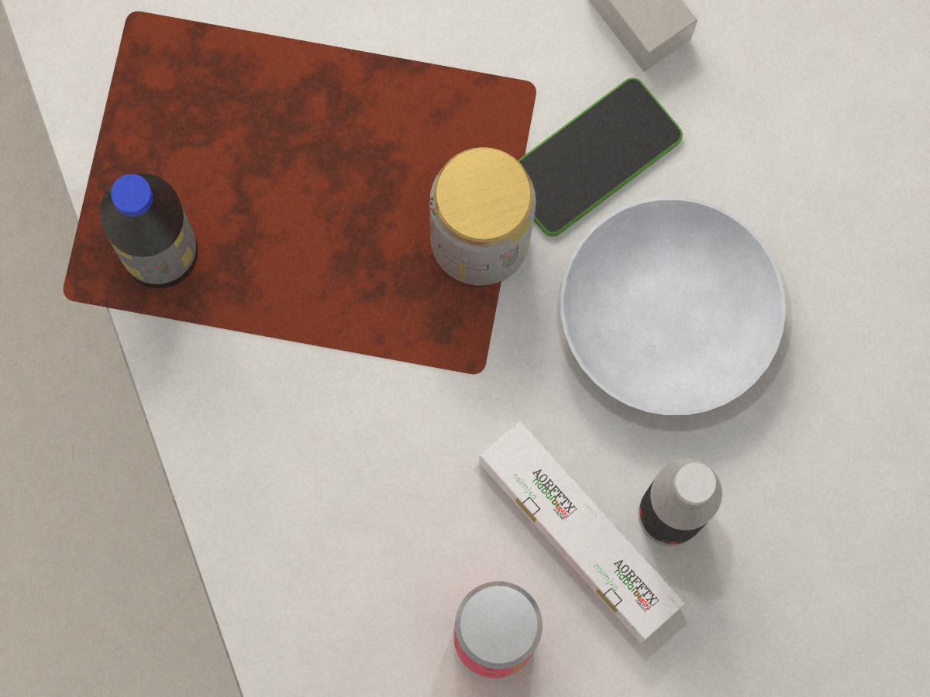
| the jar near column 481, row 216 observed depth | 5.3 feet |
| distance from camera to the bottle near column 149, row 230 | 5.3 feet |
| the spot at pixel column 659, row 541 distance to camera | 5.5 feet |
